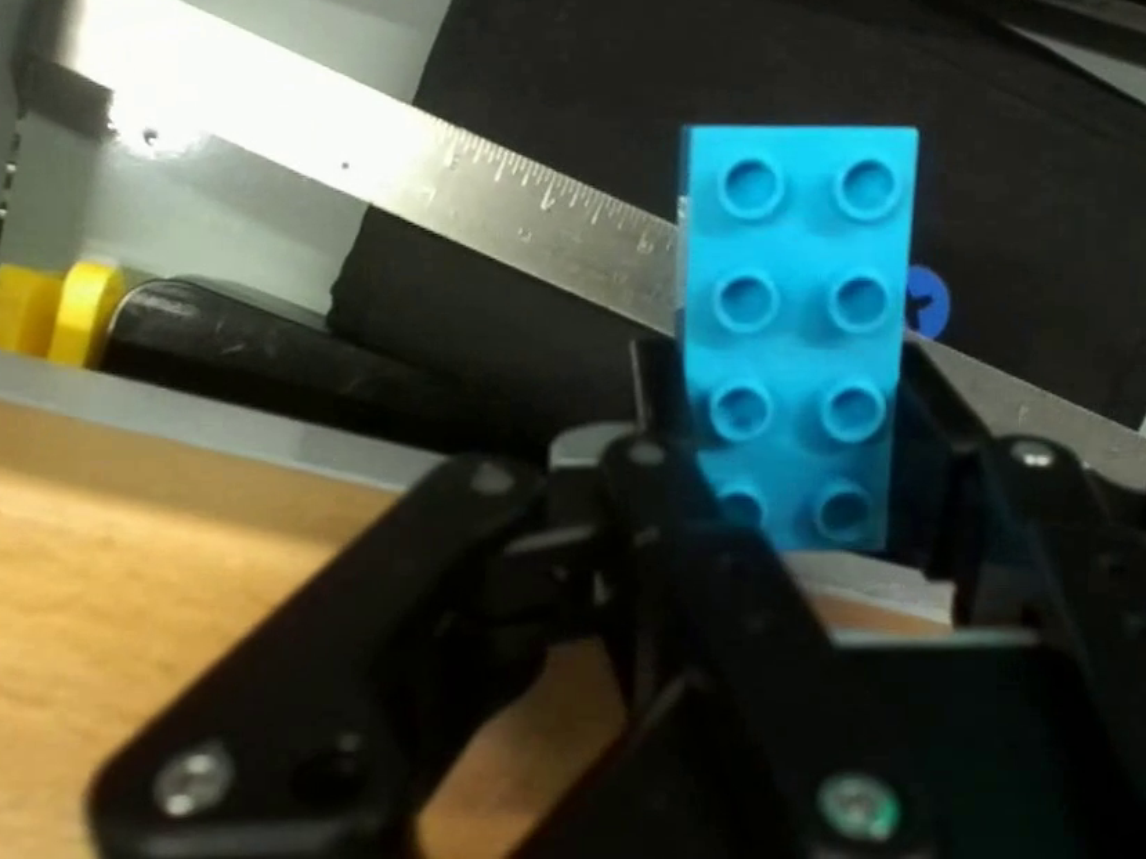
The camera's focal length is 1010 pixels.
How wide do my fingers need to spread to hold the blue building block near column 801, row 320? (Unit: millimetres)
approx. 34mm
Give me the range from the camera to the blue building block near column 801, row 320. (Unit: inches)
approx. 6.0in
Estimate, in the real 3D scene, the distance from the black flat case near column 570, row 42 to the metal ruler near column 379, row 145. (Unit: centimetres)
approx. 5.8cm
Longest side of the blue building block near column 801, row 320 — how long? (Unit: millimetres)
approx. 64mm
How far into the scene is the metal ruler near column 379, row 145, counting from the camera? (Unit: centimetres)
approx. 24.3cm
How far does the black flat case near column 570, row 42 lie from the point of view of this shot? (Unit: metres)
approx. 0.263m
